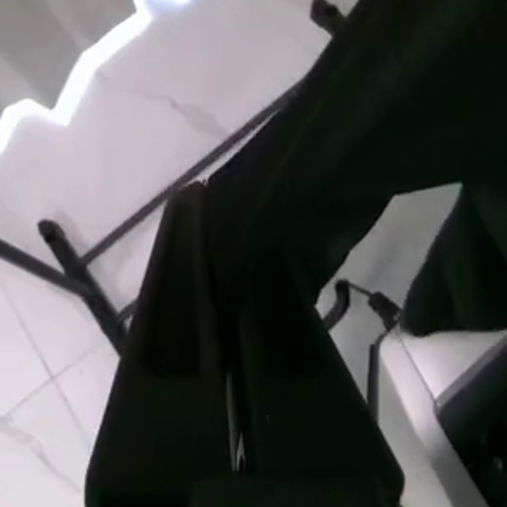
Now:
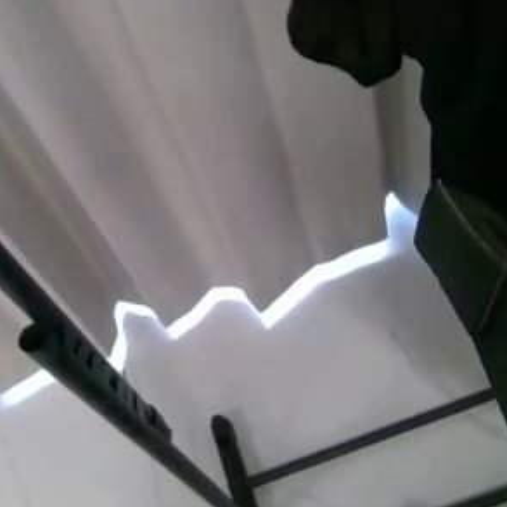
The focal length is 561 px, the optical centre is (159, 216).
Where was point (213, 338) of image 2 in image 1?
[23, 155]
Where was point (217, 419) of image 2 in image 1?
[43, 223]
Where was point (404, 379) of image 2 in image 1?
[187, 136]
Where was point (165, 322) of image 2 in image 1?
out of view
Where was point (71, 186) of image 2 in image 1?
out of view
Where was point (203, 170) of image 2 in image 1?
out of view
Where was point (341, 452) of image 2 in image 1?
[148, 208]
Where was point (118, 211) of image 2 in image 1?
out of view
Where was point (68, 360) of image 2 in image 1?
out of view
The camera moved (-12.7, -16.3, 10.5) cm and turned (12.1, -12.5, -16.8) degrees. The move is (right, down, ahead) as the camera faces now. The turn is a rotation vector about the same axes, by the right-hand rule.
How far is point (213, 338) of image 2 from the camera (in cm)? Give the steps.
Match in image 1: (23, 155)
Lens distortion: small
With the camera's turn undone = (23, 155) rotated by (-12.1, 12.5, 16.8) degrees = (153, 255)
Shift in y = 255 - 338 = -83 px
Pixels from centre = 255 - 216 = 39 px
Depth = (focal length * move down - pixels from centre * move ahead) / shift = (561 * (-16.3) - 39 * 10.5) / (-83) = (-9144.3 - 409.5) / (-83) = -9553.8 / (-83) = 115.1 cm
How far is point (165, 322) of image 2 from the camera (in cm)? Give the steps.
Match in image 1: out of view, so can't triangulate
Depth ≈ 118.7 cm
